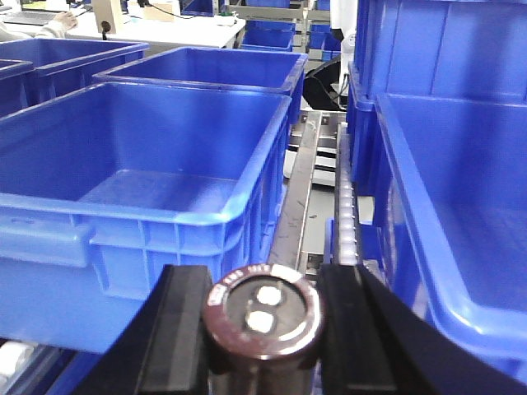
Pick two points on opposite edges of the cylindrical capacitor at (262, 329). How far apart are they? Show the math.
Actual size: about 2.4 cm
Edge pixels: (207, 329), (321, 329)
Size in the image = 321 - 207 = 114 px
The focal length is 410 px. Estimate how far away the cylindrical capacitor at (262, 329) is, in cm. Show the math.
Distance from the camera = focal length * actual size / size in the image = 410 * 2.4 / 114 = 8.6 cm
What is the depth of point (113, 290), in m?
0.311
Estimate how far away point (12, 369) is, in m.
0.343
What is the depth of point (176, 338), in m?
0.082
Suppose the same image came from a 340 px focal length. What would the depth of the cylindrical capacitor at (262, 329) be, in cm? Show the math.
Distance from the camera = focal length * actual size / size in the image = 340 * 2.4 / 114 = 7.2 cm
